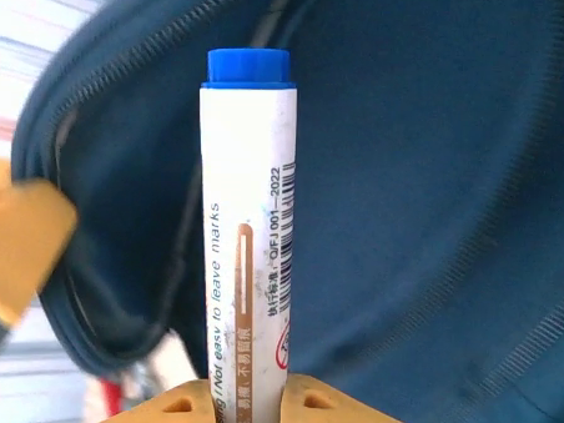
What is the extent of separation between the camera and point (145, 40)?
0.384 feet

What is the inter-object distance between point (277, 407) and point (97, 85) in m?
0.089

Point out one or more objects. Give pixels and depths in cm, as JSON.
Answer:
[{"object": "white marker", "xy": [248, 231], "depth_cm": 7.1}]

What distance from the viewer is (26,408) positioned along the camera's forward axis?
647 mm

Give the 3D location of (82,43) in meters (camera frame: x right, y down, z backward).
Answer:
(-0.049, -0.041, -0.118)

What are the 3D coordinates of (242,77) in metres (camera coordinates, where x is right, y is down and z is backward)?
(-0.005, -0.018, -0.068)

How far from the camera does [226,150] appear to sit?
0.068 metres

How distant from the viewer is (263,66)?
0.222ft

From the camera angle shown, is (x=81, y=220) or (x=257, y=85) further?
(x=81, y=220)

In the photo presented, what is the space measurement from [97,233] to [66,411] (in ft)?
2.113

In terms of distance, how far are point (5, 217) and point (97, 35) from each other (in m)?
0.056

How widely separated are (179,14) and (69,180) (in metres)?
0.059

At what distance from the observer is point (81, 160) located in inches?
5.49

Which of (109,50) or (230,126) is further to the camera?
(109,50)

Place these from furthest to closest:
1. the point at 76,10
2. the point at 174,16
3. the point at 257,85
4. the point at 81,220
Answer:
the point at 76,10 → the point at 81,220 → the point at 174,16 → the point at 257,85

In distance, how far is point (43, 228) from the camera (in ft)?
0.449

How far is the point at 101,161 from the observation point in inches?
5.64

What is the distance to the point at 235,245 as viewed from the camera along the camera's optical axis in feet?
0.234
